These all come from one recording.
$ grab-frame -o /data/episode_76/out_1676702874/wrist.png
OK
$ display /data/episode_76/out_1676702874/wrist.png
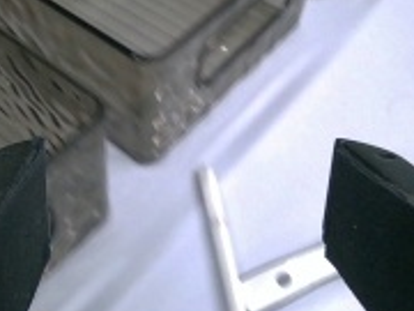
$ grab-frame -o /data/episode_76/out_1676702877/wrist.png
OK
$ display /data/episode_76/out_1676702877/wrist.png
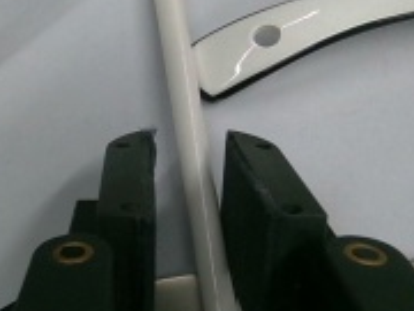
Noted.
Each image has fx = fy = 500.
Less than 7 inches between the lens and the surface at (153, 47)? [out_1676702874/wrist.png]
No.
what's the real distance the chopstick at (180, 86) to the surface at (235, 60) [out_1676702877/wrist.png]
The actual distance between the chopstick at (180, 86) and the surface at (235, 60) is close to 0.6 inches.
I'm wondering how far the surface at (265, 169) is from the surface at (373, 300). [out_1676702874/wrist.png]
Taking depth into account, the surface at (373, 300) and the surface at (265, 169) are 6.9 inches apart.
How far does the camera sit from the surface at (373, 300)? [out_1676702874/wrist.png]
Seen from the camera, the surface at (373, 300) lies at a depth of 3.5 inches.
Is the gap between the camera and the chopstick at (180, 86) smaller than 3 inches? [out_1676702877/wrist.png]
No.
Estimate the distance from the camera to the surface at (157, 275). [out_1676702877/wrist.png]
The picture puts the surface at (157, 275) at a depth of 3.8 inches.
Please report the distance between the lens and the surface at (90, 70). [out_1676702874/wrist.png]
The picture puts the surface at (90, 70) at a depth of 8.7 inches.
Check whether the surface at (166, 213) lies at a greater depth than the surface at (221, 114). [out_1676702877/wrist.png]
No.
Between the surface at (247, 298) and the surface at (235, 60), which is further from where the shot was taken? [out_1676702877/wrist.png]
In terms of distance to the camera, between the surface at (235, 60) and the surface at (247, 298) the larger belongs to the surface at (235, 60).
